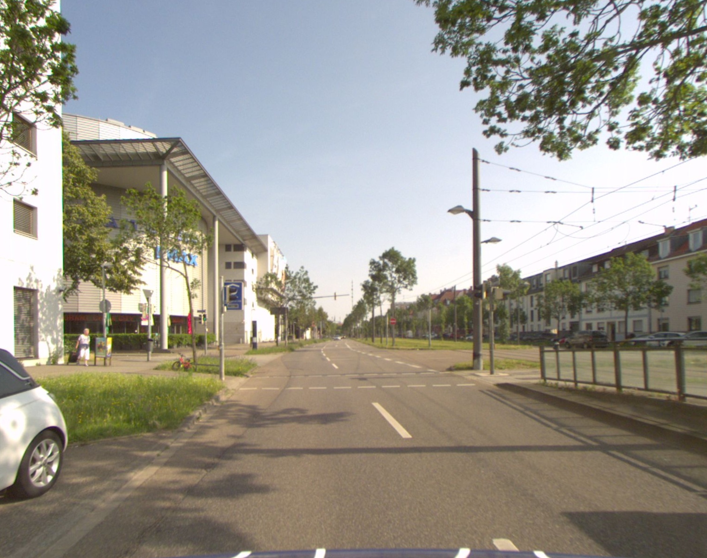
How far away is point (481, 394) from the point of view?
428 inches

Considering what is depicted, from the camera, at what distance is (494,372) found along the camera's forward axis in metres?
16.1

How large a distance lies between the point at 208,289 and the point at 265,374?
3909 centimetres

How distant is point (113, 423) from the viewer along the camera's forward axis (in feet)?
21.5

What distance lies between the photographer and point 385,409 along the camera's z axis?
8939mm

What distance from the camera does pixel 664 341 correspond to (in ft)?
117

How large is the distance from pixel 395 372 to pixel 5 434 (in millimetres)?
15420

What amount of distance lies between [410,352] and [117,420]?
1091 inches

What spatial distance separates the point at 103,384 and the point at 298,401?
4.84m

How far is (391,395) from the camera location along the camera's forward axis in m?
11.0

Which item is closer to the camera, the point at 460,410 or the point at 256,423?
the point at 256,423

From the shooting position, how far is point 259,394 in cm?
1151

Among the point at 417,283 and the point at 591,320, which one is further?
the point at 591,320

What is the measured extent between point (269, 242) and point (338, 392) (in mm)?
70715

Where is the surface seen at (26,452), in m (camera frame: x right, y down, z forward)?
(-2.91, 1.53, 3.39)

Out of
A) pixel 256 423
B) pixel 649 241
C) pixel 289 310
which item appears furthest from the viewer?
pixel 649 241

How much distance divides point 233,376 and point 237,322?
53223 millimetres

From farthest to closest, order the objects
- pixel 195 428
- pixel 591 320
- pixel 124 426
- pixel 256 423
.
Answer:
pixel 591 320 → pixel 256 423 → pixel 195 428 → pixel 124 426

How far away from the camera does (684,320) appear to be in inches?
1923

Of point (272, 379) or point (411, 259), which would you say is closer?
point (272, 379)

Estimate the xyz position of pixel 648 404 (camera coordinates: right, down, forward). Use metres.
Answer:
(4.84, 2.10, 7.20)

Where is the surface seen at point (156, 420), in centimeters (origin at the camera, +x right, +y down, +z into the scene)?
(-343, 244, 685)

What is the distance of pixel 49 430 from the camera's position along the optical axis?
381 centimetres
